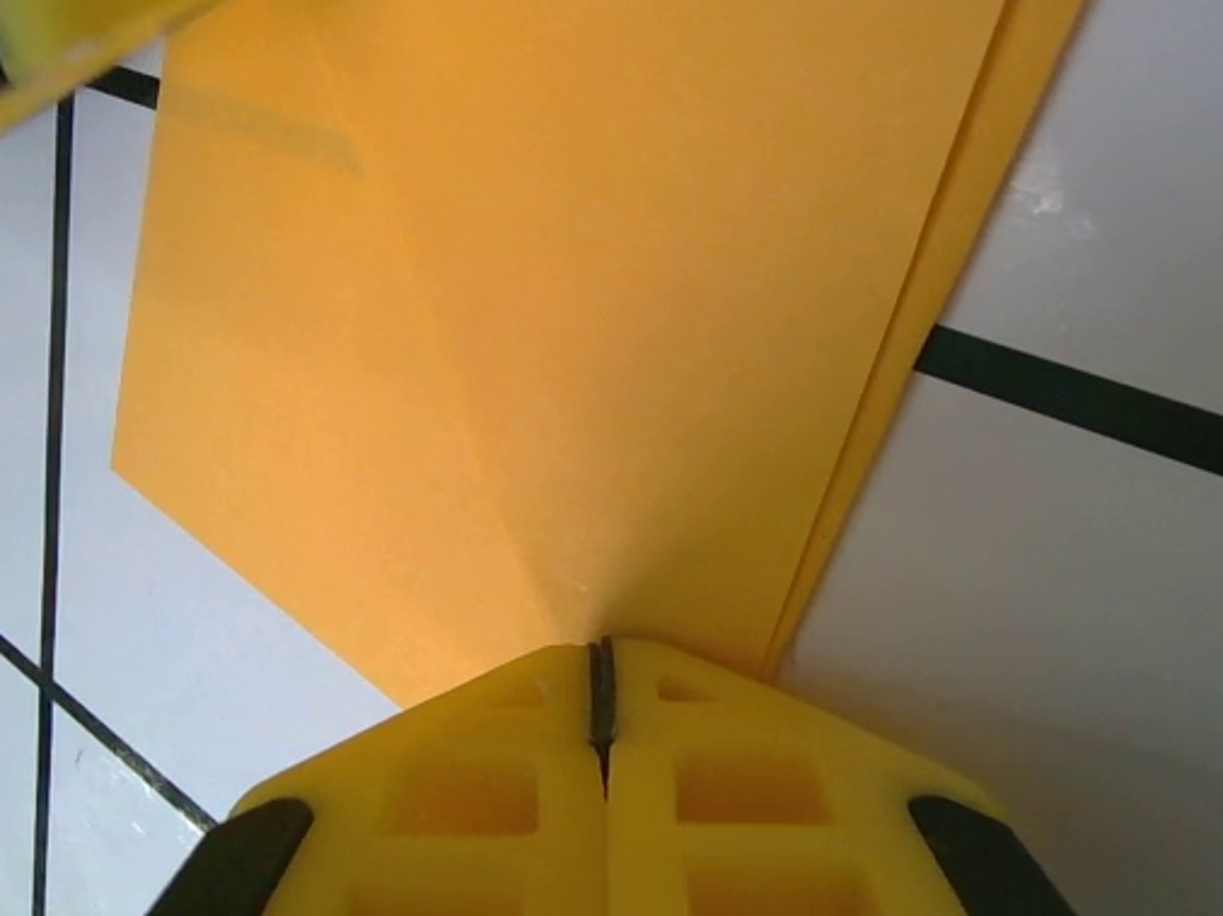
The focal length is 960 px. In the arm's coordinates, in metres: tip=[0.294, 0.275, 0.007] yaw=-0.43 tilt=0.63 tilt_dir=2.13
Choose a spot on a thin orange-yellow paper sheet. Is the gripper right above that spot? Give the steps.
Thin orange-yellow paper sheet: at (516, 300)
Spot straight below the gripper: (618, 689)
Offset right in the image ~ -0.010 m
Offset up in the image ~ 0.038 m
Image right, in the arm's axes = (cos(yaw), sin(yaw)) = (cos(-0.43), sin(-0.43)) = (0.909, -0.417)
Image up, in the arm's axes = (-sin(yaw), cos(yaw)) = (0.417, 0.909)
Move = offset right * image right + offset up * image up = -0.010 * (0.909, -0.417) + 0.038 * (0.417, 0.909) = (0.007, 0.039) m
Target = tip + move = (0.294, 0.275) + (0.007, 0.039) = (0.301, 0.314) m
Distance to move = sqrt(0.007**2 + 0.039**2) = 0.040 m
Lined up (within 0.02 m)? 0.040 >= 0.02, so no
